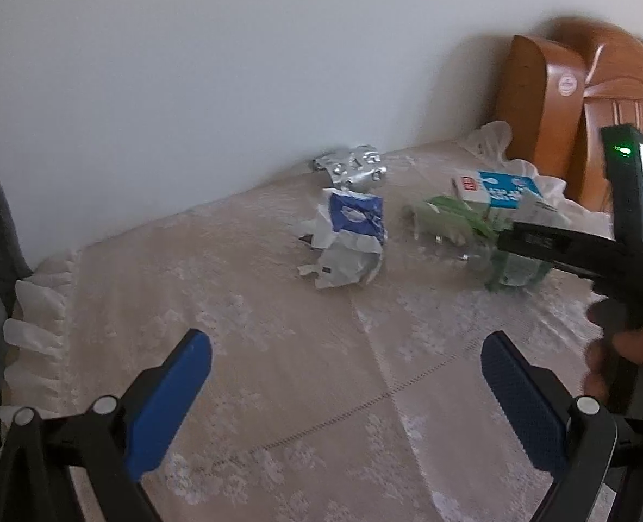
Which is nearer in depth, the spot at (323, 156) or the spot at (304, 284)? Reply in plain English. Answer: That would be the spot at (304, 284).
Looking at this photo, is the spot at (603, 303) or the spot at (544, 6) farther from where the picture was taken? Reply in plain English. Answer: The spot at (544, 6) is deeper.
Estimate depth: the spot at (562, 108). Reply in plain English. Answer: 36.9 centimetres, roughly.
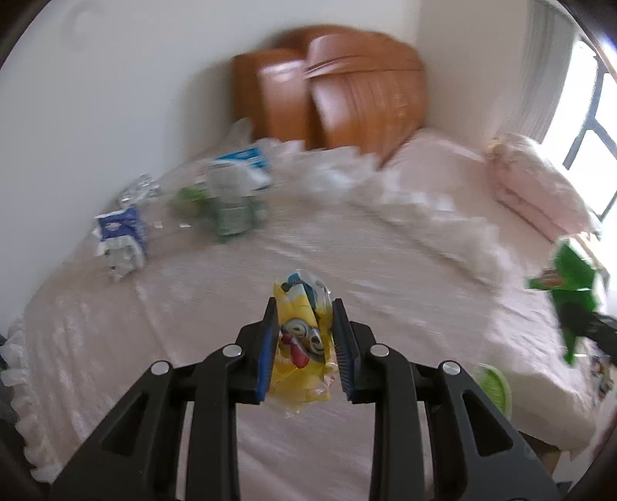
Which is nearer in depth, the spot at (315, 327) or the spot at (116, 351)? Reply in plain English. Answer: That would be the spot at (315, 327).
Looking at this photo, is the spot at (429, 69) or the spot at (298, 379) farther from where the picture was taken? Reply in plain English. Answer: The spot at (429, 69) is deeper.
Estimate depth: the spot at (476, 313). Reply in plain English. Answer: 21.8 centimetres, roughly.
